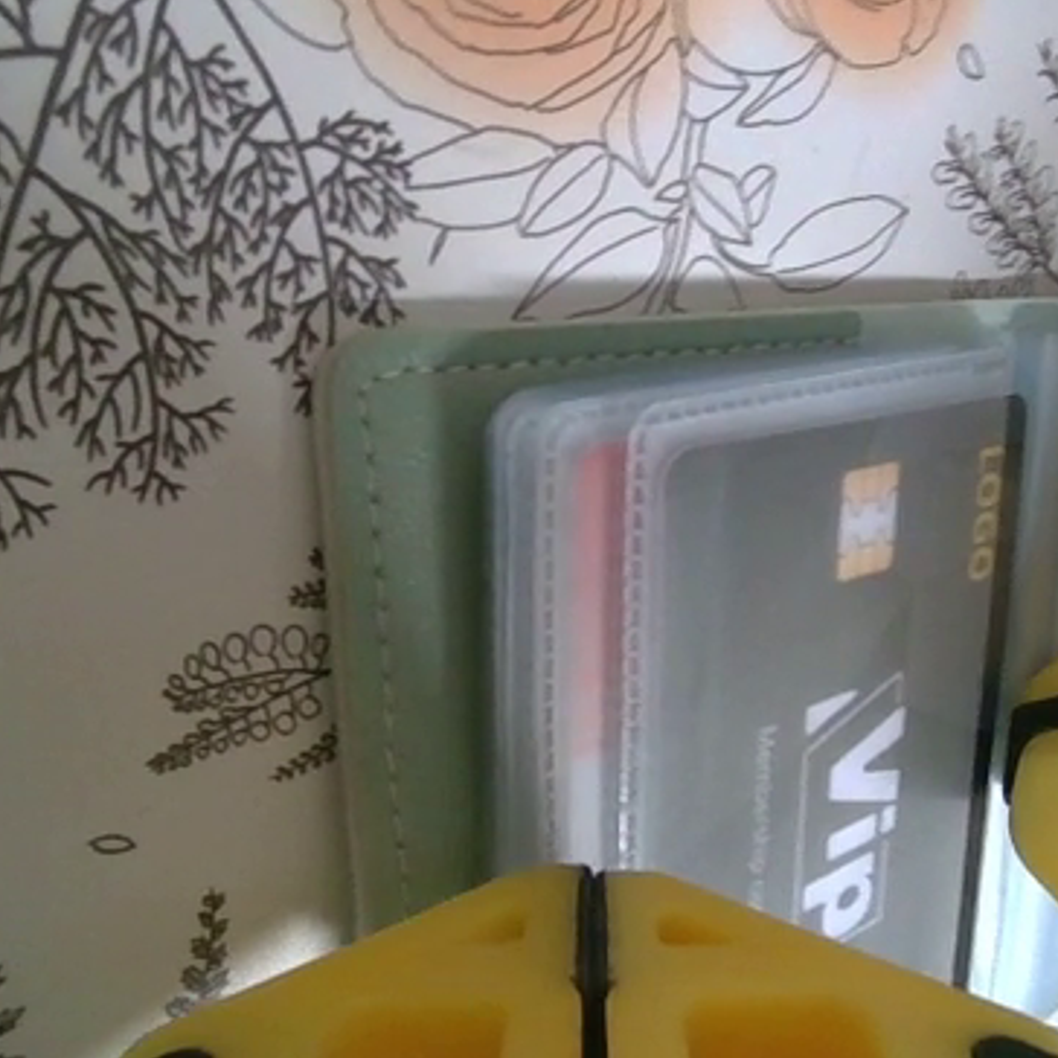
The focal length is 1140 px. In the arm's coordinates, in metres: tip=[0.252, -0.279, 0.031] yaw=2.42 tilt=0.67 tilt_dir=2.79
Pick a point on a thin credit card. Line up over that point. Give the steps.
Thin credit card: pixel (809, 765)
Where the gripper would land: (514, 863)
Offset right in the picture ≈ 0.030 m
Offset up in the picture ≈ 0.004 m
Picture right, in the arm's axes = (cos(yaw), sin(yaw)) = (cos(2.42), sin(2.42)) = (-0.751, 0.661)
Picture up, in the arm's axes = (-sin(yaw), cos(yaw)) = (-0.661, -0.751)
Move = offset right × picture right + offset up × picture up = 0.030 × (-0.751, 0.661) + 0.004 × (-0.661, -0.751) = (-0.025, 0.017) m
Target = tip + move = (0.252, -0.279) + (-0.025, 0.017) = (0.227, -0.262) m
Length of the move = √((-0.025)² + 0.017²) = 0.030 m
Lined up already (within 0.02 m)? 0.030 ≥ 0.02, so no
